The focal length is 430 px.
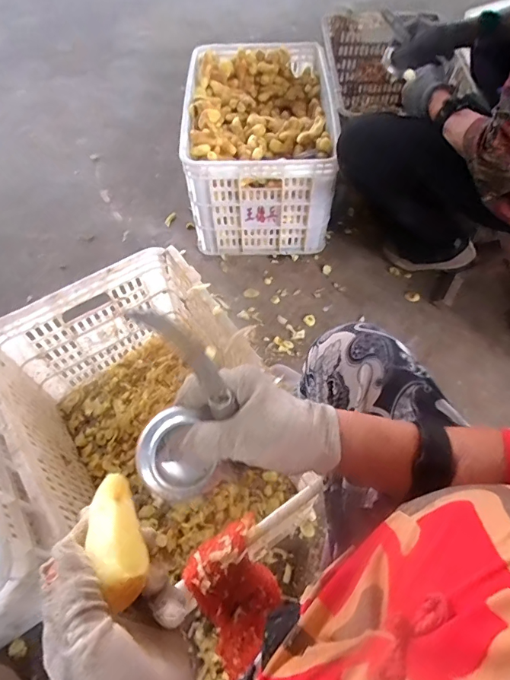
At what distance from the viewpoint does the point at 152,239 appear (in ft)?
3.94

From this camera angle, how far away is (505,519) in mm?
241

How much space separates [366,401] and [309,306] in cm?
64.6

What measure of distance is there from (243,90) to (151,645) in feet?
3.90

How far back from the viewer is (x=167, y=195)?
4.298 feet

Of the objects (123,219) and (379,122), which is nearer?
(379,122)

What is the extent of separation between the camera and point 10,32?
157.8cm

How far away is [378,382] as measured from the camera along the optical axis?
443mm

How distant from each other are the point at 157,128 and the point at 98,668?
1453 mm

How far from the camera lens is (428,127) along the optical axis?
2.558 feet

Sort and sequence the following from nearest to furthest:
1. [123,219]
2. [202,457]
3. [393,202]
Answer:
1. [202,457]
2. [393,202]
3. [123,219]

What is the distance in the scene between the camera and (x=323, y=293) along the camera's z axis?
1.08 m

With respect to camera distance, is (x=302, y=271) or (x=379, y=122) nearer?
(x=379, y=122)

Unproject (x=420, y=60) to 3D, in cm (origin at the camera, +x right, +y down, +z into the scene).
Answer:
(34.7, -58.7, 90.6)

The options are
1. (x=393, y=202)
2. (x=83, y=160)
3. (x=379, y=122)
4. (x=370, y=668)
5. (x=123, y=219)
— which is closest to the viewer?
(x=370, y=668)

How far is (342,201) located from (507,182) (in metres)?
0.51

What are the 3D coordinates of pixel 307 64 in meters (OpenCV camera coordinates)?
(0.135, -0.714, 1.118)

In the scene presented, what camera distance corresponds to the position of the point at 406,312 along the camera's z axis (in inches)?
41.38

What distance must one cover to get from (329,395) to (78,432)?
26.48 inches

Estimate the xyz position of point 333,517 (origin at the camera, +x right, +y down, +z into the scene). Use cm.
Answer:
(7.9, 17.9, 43.4)

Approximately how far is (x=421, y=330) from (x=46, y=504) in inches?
33.24

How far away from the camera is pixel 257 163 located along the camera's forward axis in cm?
90.9

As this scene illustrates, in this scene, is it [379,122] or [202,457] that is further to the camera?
[379,122]
